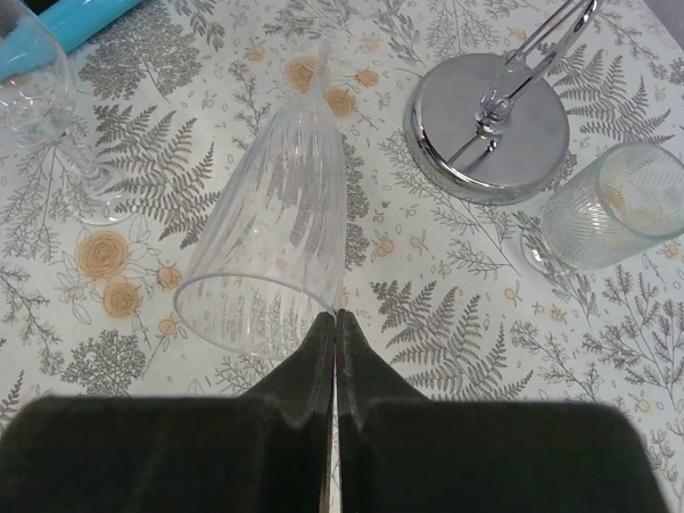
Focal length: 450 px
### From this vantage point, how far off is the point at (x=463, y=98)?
about 39.5 centimeters

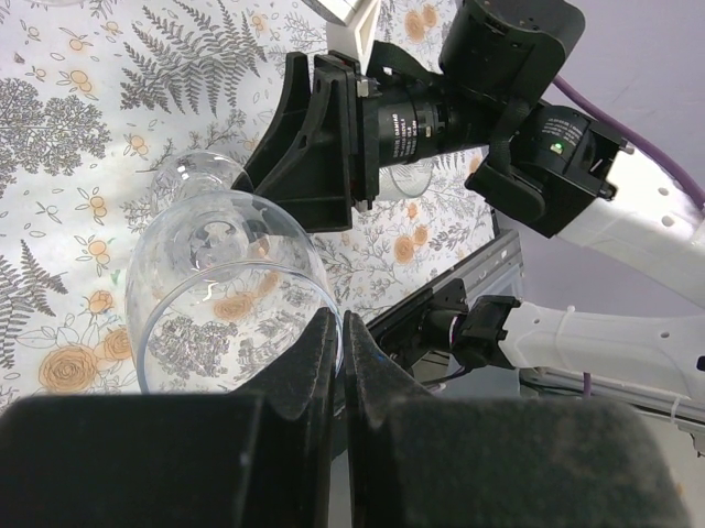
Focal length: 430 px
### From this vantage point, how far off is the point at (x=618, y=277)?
about 69.4 centimeters

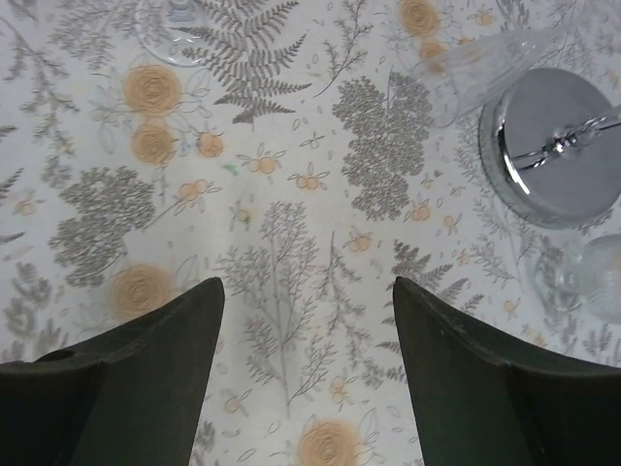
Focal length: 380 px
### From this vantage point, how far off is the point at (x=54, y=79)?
about 26.1 centimeters

